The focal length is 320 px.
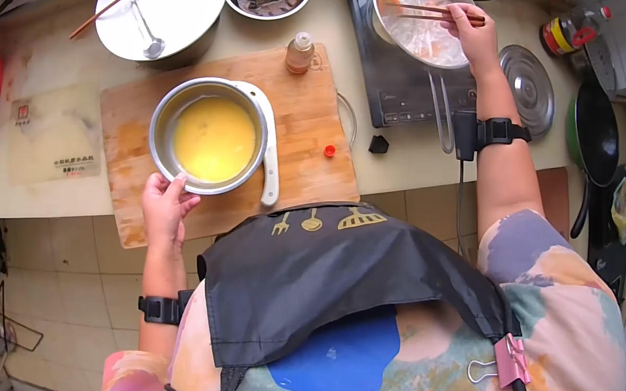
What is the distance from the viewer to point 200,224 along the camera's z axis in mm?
584

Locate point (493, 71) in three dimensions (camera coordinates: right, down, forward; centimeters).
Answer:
(26.7, -17.0, 38.4)

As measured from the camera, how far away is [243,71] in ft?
1.919

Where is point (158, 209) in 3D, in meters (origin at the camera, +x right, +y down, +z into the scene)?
(-0.210, 0.022, 0.399)

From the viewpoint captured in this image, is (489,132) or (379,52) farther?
(379,52)

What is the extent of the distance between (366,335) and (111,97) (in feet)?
2.114

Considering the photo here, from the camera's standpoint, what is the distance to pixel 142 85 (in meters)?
0.558

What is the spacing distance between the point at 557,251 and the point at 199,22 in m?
0.569

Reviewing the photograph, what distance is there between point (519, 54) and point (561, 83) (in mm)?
283

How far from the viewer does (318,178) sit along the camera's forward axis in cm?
61.2

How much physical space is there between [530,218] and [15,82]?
1065 mm

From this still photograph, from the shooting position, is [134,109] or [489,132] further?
[134,109]

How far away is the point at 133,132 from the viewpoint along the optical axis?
21.93 inches

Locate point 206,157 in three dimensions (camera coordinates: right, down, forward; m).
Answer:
(-0.179, -0.063, 0.513)

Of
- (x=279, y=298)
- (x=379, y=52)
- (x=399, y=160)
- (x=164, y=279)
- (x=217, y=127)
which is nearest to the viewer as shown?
(x=279, y=298)

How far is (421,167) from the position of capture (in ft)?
2.180

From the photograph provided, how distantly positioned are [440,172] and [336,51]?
0.348 m

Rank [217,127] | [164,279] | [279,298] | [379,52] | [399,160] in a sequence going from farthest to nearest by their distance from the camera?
[399,160]
[379,52]
[217,127]
[164,279]
[279,298]

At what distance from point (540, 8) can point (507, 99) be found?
84.7cm

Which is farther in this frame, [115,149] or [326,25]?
[326,25]

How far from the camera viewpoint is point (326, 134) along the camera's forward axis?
0.617 metres

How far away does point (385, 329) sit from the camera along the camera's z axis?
19.9 centimetres

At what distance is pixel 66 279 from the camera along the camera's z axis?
122.7cm
